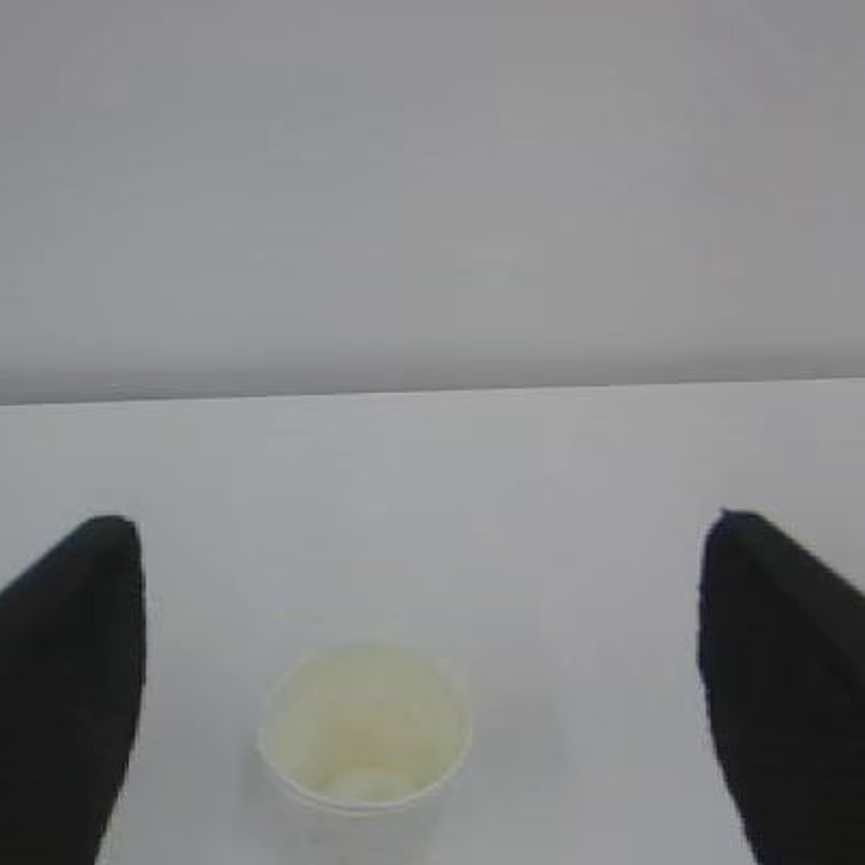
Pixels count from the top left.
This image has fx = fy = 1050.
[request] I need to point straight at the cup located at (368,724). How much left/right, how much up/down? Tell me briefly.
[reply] Shift it 1.8 centimeters to the left and 23.3 centimeters down.
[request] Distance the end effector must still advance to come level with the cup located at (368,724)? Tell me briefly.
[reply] Roughly 23.6 centimeters ahead of the tips.
